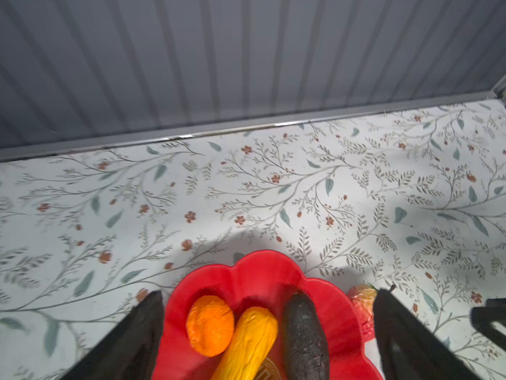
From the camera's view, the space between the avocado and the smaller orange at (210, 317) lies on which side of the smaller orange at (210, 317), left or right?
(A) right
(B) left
A
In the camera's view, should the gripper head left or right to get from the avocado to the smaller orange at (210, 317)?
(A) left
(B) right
A
